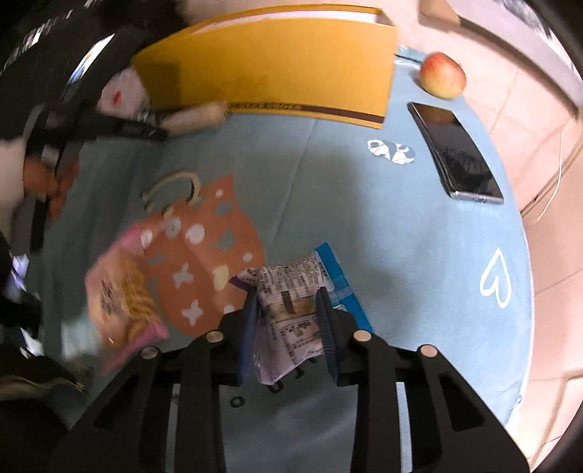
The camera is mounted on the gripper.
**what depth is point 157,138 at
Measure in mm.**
163 mm

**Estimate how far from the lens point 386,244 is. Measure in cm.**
14.6 cm

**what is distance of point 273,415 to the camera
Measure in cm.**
10.3 cm

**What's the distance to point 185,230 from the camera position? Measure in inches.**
6.6 in

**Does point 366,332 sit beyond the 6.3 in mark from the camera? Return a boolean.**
False

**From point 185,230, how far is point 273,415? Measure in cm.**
15.0 cm

